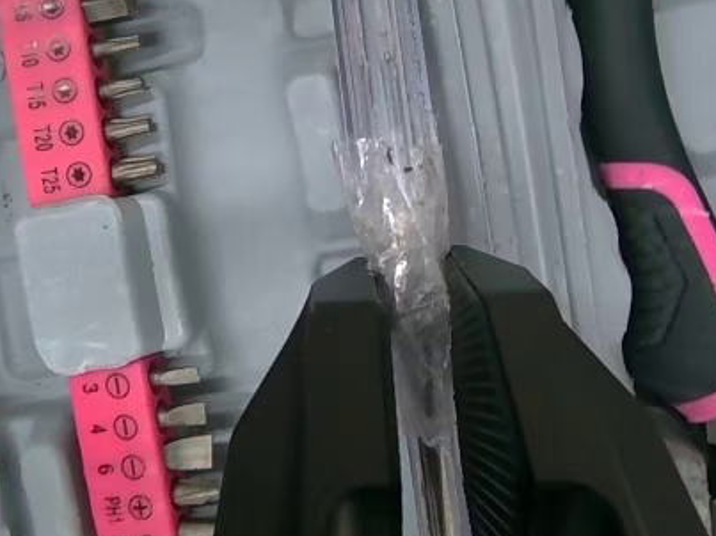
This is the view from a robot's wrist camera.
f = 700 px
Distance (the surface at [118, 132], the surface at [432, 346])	2.8 inches.
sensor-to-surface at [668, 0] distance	4.5 inches.
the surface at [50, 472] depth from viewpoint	5.4 inches.
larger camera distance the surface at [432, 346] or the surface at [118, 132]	The surface at [118, 132].
